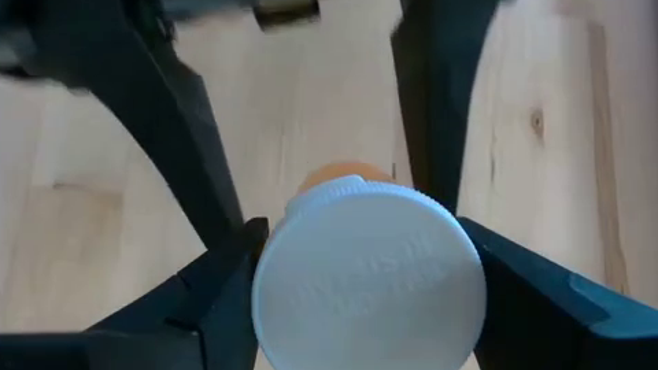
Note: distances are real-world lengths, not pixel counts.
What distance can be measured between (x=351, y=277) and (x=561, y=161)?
21.0cm

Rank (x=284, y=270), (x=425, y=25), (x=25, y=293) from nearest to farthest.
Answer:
1. (x=284, y=270)
2. (x=425, y=25)
3. (x=25, y=293)

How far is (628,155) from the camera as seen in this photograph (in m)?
0.253

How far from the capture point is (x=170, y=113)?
8.6 centimetres

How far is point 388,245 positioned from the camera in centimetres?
8.0

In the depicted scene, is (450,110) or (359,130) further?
(359,130)

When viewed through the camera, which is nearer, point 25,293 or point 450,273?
point 450,273

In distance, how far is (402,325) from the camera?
0.269ft

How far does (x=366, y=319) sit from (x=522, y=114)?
0.204 metres

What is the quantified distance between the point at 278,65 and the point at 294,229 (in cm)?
16.8

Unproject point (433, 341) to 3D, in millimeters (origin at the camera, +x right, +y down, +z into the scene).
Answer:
(19, 29, 83)

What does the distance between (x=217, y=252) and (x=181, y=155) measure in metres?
0.021

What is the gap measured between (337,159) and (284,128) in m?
0.032

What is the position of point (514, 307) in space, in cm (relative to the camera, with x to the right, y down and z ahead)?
(3.2, 2.1, 7.7)

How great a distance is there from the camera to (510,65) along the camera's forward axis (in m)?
0.250

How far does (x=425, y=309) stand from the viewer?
8.2 centimetres

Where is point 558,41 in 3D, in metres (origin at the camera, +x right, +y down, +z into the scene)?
(0.134, -0.084, 0.256)

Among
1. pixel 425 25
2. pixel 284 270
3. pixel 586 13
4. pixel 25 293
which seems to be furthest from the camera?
pixel 586 13

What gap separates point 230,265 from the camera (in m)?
0.078

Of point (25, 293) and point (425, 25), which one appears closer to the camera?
point (425, 25)

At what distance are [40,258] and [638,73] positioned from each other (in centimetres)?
33.6

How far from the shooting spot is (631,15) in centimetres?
26.6

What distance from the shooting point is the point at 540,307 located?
6.9 centimetres
